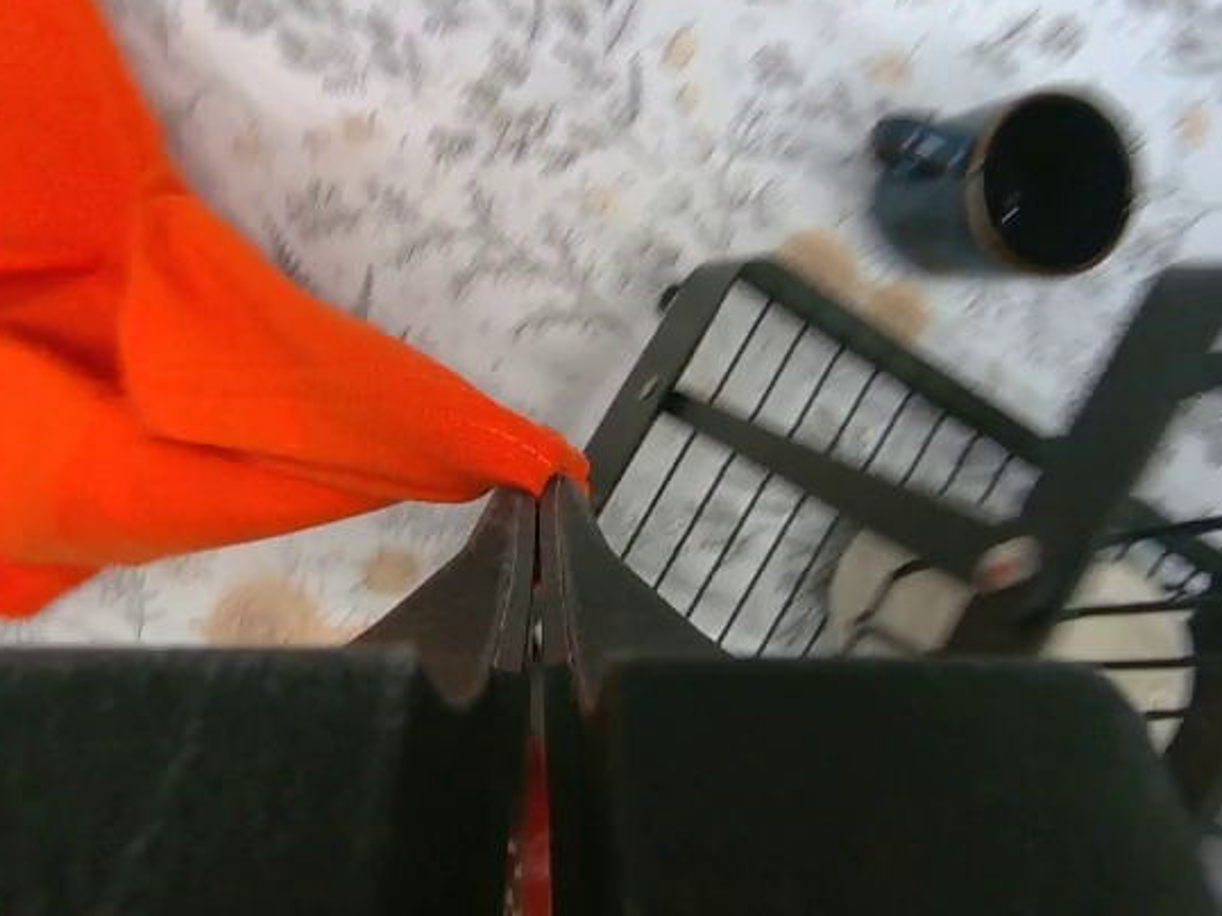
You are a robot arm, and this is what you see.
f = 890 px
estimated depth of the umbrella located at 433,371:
not in frame
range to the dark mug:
34.5 centimetres
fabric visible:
Y
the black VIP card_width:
no black VIP card in view
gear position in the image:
can't see any gear
